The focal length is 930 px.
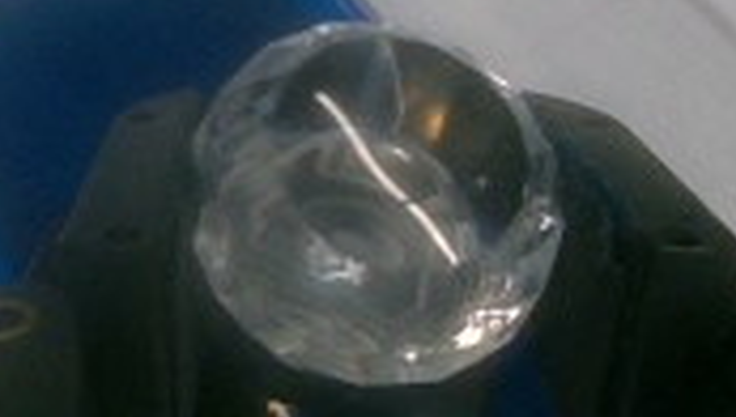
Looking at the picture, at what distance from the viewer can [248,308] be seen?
8.8cm

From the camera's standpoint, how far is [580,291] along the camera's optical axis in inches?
3.60

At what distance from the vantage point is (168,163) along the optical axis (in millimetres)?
89

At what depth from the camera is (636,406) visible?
84 mm

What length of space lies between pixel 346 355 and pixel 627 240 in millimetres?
27

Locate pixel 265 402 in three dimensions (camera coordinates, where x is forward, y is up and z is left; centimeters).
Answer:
(9.9, -2.0, 1.1)

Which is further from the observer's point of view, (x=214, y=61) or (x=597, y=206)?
(x=214, y=61)

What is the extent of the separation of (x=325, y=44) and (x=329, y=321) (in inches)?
1.16

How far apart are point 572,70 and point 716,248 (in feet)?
0.382

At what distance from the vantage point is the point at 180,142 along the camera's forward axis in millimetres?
93

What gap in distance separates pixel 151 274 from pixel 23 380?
15mm

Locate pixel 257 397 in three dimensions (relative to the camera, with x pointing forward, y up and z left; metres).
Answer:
(0.099, -0.020, 0.012)

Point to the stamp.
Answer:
(372, 202)

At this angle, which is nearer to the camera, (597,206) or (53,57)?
(597,206)

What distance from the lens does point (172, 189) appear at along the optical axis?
8.5 centimetres

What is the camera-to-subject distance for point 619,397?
0.276 ft

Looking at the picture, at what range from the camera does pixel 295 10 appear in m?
0.165
